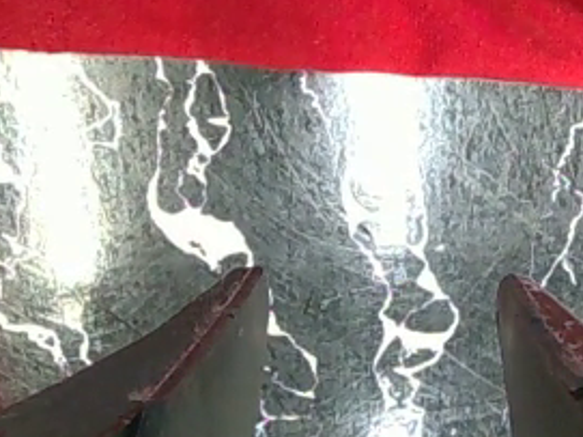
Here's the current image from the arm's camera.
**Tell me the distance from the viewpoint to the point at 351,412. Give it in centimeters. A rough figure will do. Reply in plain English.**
28 centimetres, roughly.

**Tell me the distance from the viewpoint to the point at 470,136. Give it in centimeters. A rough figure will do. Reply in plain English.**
24 centimetres, roughly.

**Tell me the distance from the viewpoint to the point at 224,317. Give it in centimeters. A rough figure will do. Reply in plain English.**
12 centimetres, roughly.

